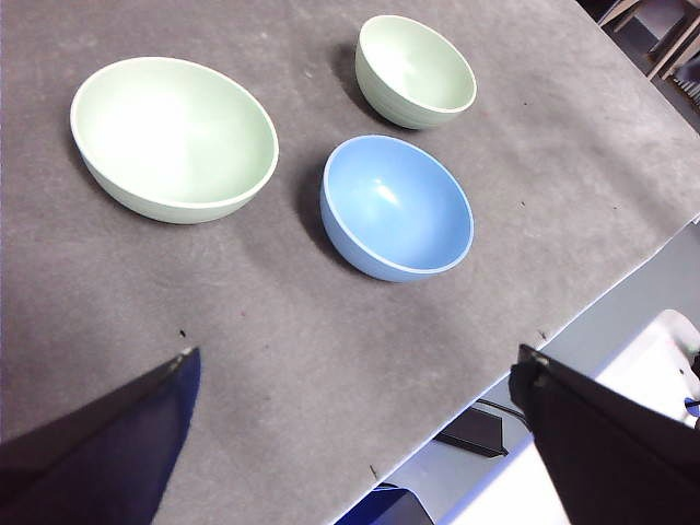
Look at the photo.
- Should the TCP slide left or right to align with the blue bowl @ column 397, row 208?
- right
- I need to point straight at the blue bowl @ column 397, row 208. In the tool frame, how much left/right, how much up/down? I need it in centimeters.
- right 3.7 centimetres and down 4.2 centimetres
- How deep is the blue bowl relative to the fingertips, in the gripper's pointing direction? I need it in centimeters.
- 33.6 centimetres
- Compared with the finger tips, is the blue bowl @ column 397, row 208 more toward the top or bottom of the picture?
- top
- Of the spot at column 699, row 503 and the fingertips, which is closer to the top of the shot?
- the fingertips
